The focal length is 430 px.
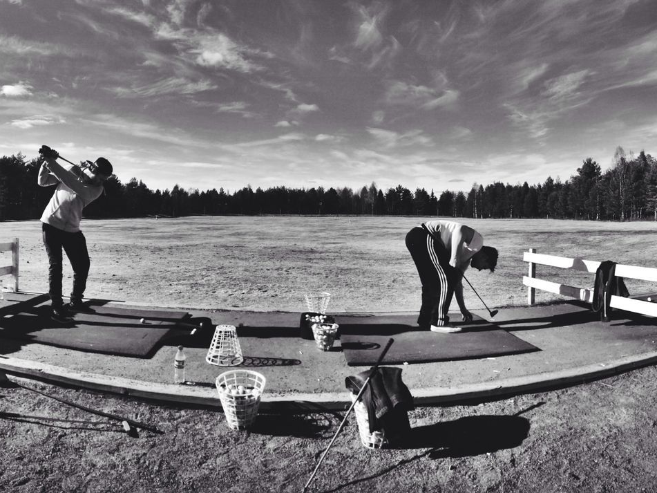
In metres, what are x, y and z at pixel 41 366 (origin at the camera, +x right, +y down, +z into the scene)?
(-2.92, 1.22, 4.56)

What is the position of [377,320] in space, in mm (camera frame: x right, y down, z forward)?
(753, 1126, 6558)

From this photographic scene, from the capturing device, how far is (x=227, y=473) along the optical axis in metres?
2.98

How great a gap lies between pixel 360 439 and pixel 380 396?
42 cm

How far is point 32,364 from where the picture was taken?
4.60 metres

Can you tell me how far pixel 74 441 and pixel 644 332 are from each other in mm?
6899

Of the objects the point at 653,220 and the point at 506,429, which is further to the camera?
the point at 653,220

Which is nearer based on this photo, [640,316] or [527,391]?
[527,391]

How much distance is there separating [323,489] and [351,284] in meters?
8.03

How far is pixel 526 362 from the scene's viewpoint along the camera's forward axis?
482cm

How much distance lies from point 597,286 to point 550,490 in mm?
4268

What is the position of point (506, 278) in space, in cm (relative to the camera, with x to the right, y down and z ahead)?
(486, 87, 1163)

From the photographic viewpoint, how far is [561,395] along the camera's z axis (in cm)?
410

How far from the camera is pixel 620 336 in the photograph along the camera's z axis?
5.80 metres

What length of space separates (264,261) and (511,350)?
11.5 m

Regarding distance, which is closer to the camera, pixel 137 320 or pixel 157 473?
pixel 157 473

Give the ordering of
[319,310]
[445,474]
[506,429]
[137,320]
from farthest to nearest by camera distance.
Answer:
[319,310] → [137,320] → [506,429] → [445,474]

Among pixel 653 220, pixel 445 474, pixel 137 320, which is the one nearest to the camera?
pixel 445 474

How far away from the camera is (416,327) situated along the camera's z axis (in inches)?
244

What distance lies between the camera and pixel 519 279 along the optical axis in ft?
37.3

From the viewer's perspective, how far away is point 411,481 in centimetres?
289

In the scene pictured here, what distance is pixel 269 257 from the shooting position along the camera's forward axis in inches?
680

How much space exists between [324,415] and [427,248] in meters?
2.82
